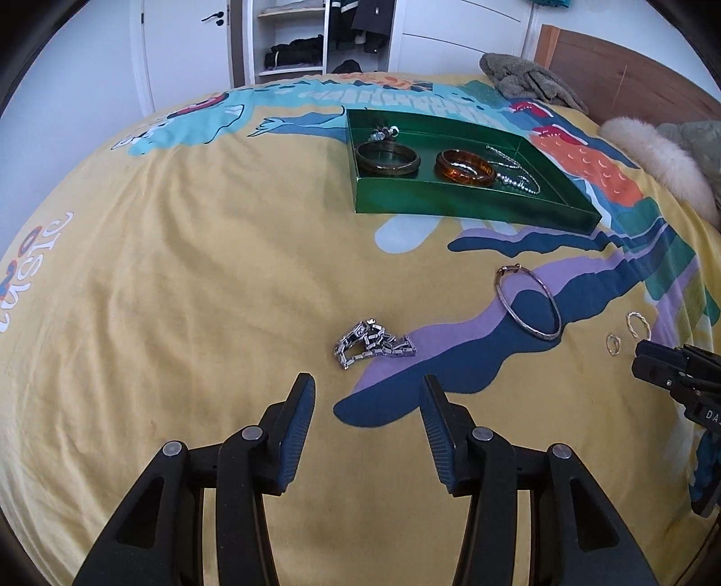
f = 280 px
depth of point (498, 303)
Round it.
18 cm
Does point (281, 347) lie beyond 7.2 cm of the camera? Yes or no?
yes
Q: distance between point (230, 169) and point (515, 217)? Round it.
31 cm
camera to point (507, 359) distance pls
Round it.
16 cm
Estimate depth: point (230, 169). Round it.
26 cm
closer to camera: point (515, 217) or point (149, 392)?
point (149, 392)
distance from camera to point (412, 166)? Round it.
27 cm
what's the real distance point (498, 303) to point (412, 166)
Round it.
18 cm
